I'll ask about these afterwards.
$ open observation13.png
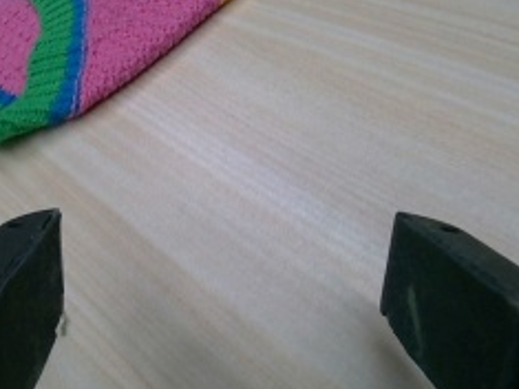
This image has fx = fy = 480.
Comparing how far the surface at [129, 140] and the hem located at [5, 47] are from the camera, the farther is the hem located at [5, 47].
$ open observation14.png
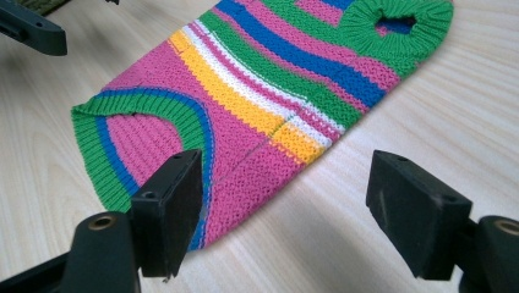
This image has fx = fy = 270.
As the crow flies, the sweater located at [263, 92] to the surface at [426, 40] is 11 cm.
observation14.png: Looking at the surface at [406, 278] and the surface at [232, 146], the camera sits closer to the surface at [406, 278].
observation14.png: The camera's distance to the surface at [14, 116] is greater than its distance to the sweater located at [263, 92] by 6 cm.
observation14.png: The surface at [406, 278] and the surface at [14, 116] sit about 32 cm from each other.
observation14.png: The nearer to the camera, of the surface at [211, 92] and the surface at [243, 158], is the surface at [243, 158].
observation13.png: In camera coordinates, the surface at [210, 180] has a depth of 14 cm.
